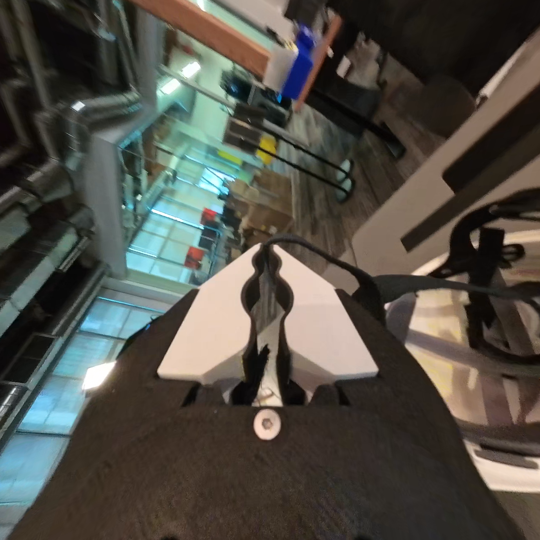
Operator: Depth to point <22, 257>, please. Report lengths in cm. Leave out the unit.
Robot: 253.8
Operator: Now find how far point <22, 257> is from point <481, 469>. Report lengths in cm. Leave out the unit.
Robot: 378.5
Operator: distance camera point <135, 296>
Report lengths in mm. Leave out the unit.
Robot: 4915
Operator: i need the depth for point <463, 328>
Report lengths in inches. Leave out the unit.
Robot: 12.8
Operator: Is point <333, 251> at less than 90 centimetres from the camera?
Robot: Nope.
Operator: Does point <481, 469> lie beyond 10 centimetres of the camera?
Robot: Yep.
